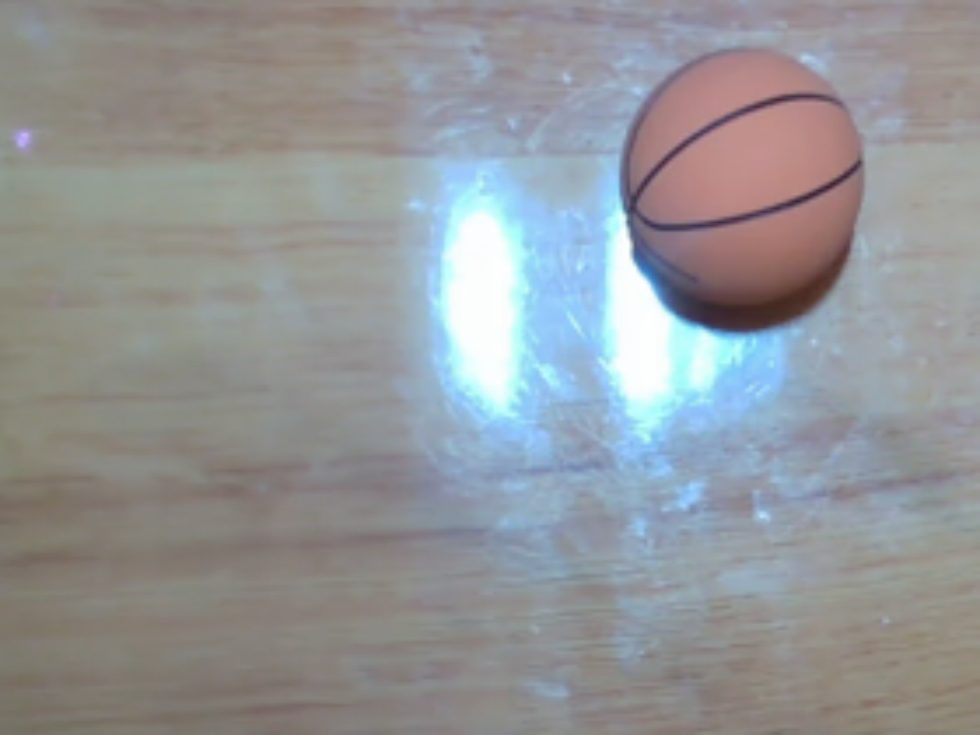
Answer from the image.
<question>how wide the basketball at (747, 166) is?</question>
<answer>~57 mm</answer>
